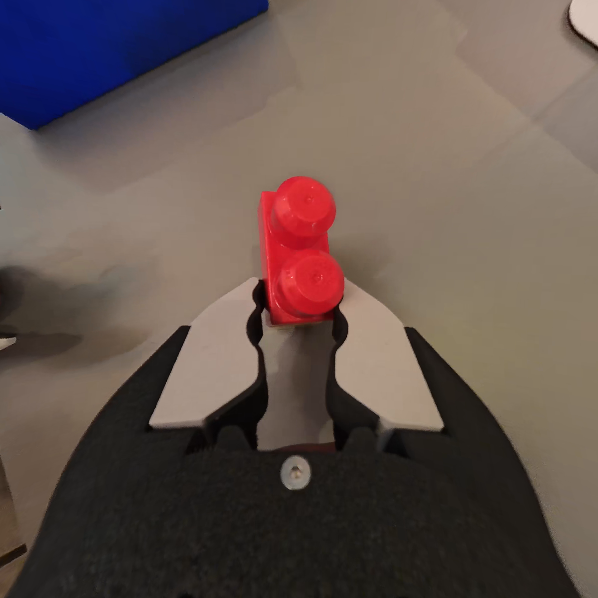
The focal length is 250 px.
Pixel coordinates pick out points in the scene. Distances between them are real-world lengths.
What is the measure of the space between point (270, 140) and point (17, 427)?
1.022ft

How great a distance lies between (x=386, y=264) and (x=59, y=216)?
0.294 meters

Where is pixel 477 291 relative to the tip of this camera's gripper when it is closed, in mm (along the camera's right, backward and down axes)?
(116, -19, 5)

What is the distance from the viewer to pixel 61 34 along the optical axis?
0.197 m

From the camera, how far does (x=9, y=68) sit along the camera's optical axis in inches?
8.07

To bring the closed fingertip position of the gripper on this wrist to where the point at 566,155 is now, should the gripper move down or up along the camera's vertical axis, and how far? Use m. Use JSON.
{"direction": "up", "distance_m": 0.086}

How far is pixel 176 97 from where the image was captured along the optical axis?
0.233 m

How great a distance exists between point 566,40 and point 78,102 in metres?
0.412

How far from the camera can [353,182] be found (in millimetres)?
190

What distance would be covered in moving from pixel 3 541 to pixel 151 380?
1.082ft

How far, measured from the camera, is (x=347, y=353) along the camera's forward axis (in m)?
0.081

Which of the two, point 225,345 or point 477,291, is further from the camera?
point 477,291

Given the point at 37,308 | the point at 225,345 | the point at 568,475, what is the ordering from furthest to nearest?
1. the point at 37,308
2. the point at 568,475
3. the point at 225,345

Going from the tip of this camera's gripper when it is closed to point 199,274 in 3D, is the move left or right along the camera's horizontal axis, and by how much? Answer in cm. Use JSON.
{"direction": "left", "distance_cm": 7.9}

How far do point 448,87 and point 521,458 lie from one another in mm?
255

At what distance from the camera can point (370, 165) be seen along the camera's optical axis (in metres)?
0.190

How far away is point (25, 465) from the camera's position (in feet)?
0.645

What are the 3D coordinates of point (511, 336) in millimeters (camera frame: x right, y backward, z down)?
(131, -155, 23)

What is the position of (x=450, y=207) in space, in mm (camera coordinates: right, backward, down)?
(106, -174, -64)

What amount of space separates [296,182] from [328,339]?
0.106 meters

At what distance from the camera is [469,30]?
0.193m

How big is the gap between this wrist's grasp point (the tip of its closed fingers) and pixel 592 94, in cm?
23.9

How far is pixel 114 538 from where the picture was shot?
1.61 inches

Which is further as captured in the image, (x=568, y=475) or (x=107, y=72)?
(x=107, y=72)

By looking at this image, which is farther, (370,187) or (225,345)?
(370,187)

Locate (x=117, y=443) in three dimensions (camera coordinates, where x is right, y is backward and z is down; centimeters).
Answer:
(-4.1, -5.7, 3.3)

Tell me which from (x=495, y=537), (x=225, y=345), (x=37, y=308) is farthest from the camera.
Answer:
(x=37, y=308)
